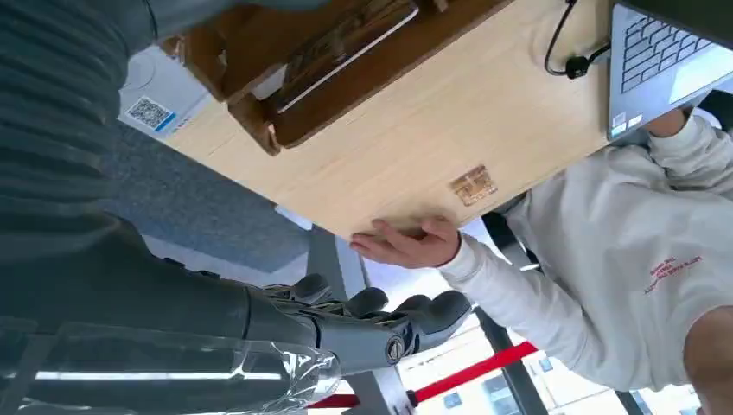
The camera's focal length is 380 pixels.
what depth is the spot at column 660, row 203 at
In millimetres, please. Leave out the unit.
759
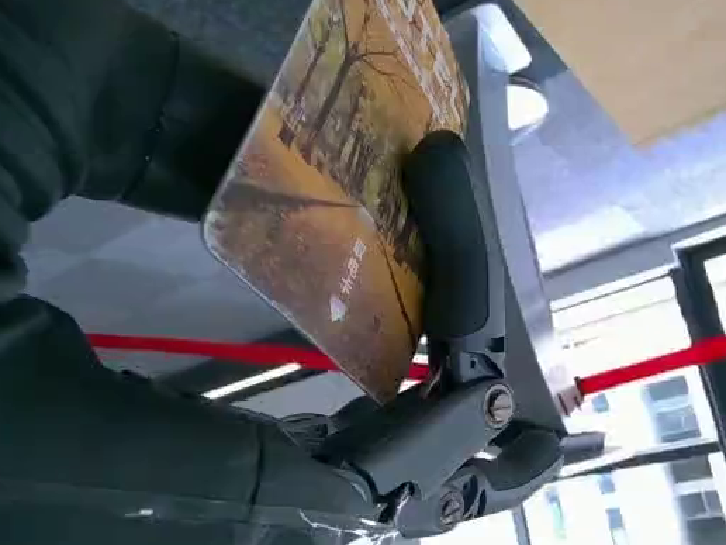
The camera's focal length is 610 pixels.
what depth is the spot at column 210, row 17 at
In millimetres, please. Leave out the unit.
1387
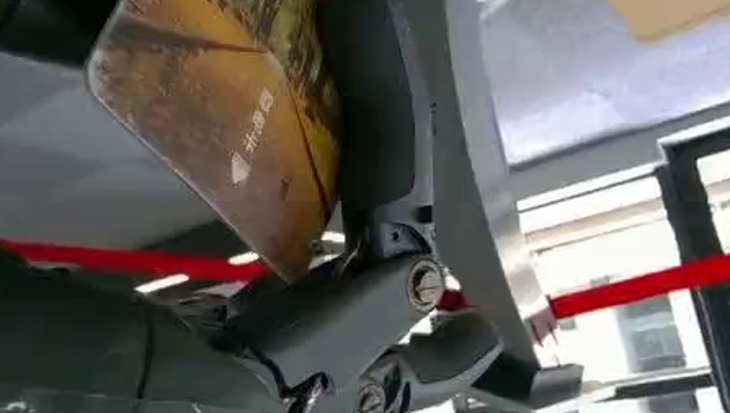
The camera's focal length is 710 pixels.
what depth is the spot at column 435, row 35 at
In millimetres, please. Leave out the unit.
1300
